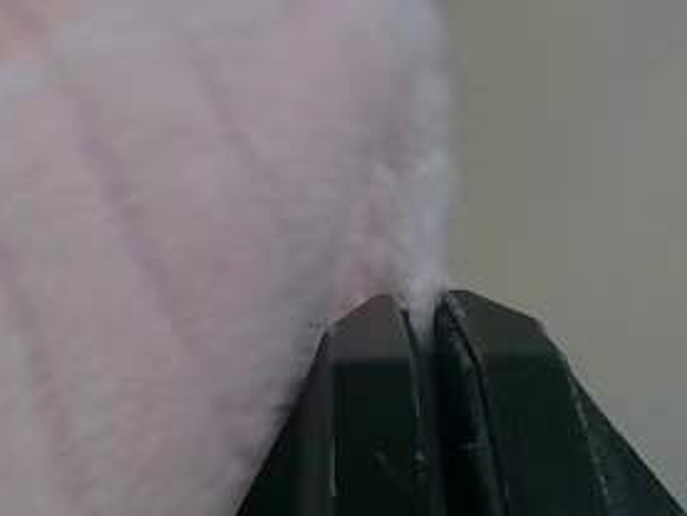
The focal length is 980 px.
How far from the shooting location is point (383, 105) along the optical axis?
100 mm

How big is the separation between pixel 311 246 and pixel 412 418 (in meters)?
0.024

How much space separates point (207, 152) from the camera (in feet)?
0.306

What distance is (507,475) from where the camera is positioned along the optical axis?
67 mm

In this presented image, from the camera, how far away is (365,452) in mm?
69

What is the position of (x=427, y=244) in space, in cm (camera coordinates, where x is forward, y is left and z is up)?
(9.5, -0.8, 0.1)

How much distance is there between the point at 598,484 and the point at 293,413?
0.077 ft

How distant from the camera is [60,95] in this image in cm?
9.8

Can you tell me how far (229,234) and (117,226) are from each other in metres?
0.010

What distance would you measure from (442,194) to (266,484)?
0.039m

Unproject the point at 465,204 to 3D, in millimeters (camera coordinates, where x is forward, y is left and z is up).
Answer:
(97, -12, 5)

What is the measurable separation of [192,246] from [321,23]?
3.0 cm

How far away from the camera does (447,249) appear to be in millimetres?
95

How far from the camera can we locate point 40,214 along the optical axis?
3.59 inches

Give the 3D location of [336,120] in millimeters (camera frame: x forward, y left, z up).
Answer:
(97, 1, 14)

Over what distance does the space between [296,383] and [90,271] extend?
0.069 feet

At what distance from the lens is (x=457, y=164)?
9.9 cm

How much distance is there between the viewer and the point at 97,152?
94 mm
